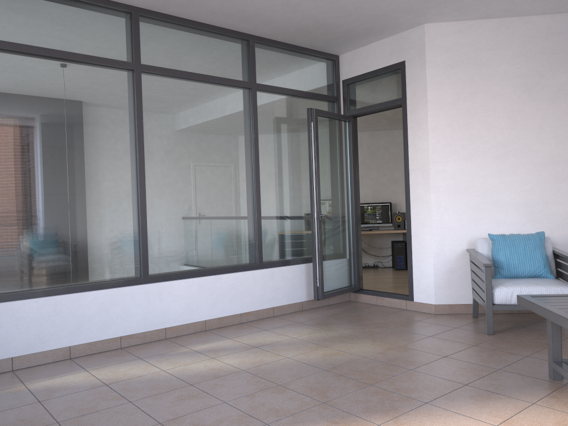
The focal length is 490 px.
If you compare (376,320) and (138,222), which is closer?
(138,222)

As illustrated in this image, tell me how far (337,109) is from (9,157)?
138 inches

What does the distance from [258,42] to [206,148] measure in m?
1.31

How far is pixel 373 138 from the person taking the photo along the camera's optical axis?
31.9 ft

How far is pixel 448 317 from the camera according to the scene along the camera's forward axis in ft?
15.7

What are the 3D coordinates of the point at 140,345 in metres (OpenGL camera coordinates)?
(-1.21, -1.12, -4.13)

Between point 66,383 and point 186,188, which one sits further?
point 186,188

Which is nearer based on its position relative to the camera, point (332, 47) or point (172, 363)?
point (172, 363)

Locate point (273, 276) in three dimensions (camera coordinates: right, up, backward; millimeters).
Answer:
(-112, -657, -5086)

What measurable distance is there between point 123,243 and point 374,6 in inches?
120

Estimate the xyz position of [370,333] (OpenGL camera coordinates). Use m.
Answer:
(0.75, -1.04, -4.27)

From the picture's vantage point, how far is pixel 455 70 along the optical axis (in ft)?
16.0

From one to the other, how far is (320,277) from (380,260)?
4.87m

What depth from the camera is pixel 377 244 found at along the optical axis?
9.74 meters

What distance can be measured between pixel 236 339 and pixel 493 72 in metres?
3.54

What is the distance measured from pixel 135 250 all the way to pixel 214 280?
2.68 ft

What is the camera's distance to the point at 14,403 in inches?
115

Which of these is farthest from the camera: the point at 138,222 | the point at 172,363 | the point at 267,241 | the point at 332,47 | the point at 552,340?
the point at 332,47

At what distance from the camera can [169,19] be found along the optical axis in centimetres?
445

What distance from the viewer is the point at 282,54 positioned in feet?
17.4

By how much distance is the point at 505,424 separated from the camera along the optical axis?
241 centimetres

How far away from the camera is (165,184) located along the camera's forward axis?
442cm

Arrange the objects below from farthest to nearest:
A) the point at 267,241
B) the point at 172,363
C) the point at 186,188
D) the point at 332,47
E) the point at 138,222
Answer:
the point at 332,47, the point at 267,241, the point at 186,188, the point at 138,222, the point at 172,363
